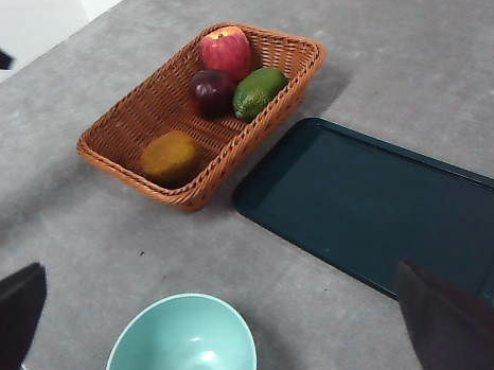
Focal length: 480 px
Picture-wise, is the basket at pixel <139, 179> up or down from the bowl at pixel <181, 359>?
up

Given the bowl at pixel <181, 359>, is the dark teal tray at pixel <382, 207> left or right of it in the image?
right

Based on this photo, does the end effector appear left of the basket at pixel <139, 179>? Return a boolean.
false

In the image, going from the dark teal tray at pixel <382, 207> to the bowl at pixel <181, 359>, is the direction up or down?
down

